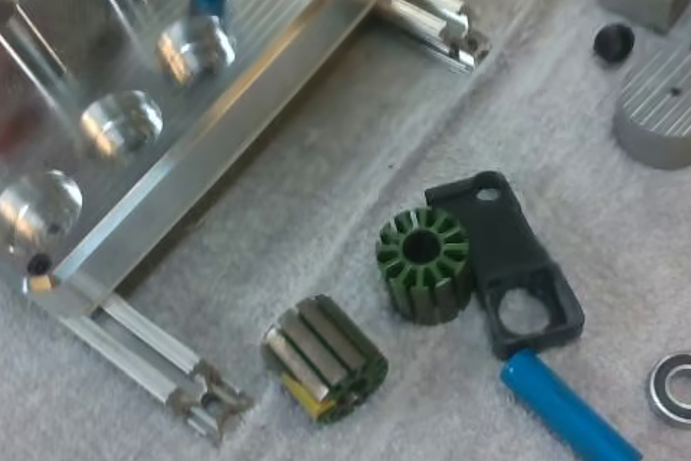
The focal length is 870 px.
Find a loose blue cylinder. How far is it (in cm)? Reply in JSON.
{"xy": [569, 415], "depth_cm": 35.9}
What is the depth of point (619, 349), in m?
0.383
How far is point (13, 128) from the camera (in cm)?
40.8
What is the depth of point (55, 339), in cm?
42.4
